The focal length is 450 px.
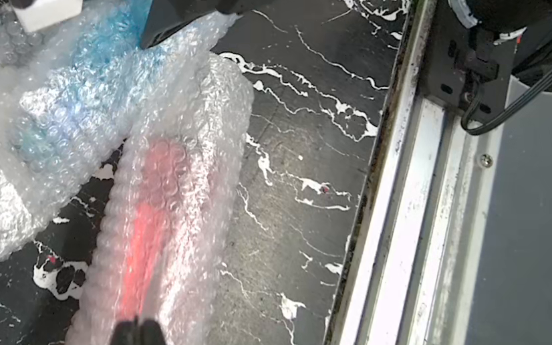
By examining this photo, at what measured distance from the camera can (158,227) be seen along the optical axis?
256 millimetres

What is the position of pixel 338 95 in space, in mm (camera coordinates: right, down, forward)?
(46, -59, 387)

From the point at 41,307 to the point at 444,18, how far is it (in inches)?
15.09

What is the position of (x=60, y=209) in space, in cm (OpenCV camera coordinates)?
(-14.3, 2.6, 28.2)

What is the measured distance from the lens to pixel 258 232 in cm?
34.5

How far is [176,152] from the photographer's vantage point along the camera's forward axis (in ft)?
0.87

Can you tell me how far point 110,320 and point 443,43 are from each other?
33.6cm

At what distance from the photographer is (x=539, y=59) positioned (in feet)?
1.41

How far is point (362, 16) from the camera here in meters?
0.41

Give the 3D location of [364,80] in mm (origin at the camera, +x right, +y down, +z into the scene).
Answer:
(67, -72, 399)

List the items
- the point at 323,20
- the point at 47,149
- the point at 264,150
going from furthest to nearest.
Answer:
the point at 323,20, the point at 264,150, the point at 47,149

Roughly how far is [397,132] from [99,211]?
0.24 metres

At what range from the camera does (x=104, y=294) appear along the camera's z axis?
247 millimetres

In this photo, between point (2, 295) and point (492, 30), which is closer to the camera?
point (2, 295)

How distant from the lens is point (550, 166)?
45.8cm

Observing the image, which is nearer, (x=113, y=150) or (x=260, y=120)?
(x=113, y=150)

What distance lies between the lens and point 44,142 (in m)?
0.26

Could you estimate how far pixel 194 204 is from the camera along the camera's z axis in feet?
0.87

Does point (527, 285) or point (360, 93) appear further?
point (527, 285)

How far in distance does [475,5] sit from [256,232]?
253 mm

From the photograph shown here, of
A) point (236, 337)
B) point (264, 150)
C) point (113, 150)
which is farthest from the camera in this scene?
point (264, 150)

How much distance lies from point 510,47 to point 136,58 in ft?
1.08

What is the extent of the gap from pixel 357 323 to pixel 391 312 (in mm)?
28
